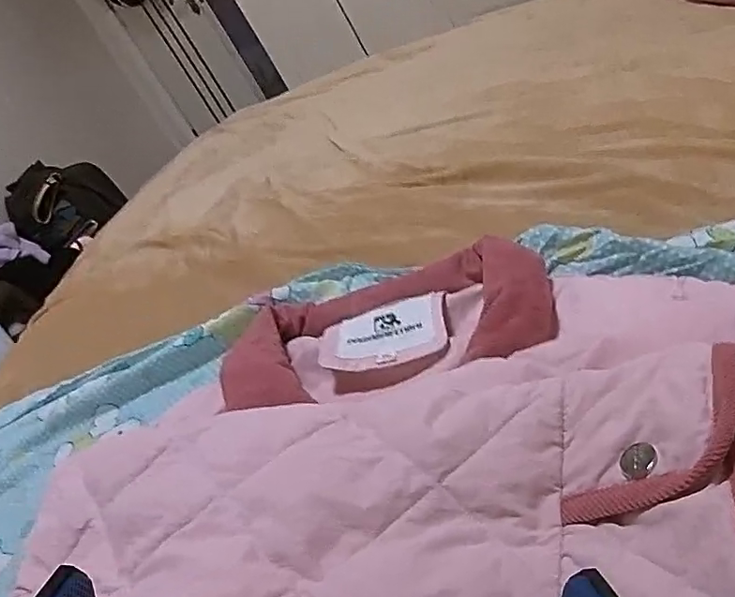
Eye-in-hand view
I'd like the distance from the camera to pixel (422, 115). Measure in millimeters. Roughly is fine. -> 867 mm
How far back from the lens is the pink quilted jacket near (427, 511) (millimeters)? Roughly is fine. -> 210 mm
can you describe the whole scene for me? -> a light pink quilted garment with a reddish-pink collar and trim lies on a light blue patterned cloth, with a large tan-yellow fabric surface behind it. a dark bag and some clothes are piled off to the left, near a pale wall. two dark gripper tips poke in at the bottom of the view.
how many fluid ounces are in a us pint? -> there are 16 us fluid ounces in a us pint.
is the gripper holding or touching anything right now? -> nothing held, as far as i can see
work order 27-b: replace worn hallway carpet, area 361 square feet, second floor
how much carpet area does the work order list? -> it lists 361 square feet of carpet.
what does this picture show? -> a pink quilted jacket with a darker pink collar is laid out on a bed, with the tips of a gripper at the bottom edge.
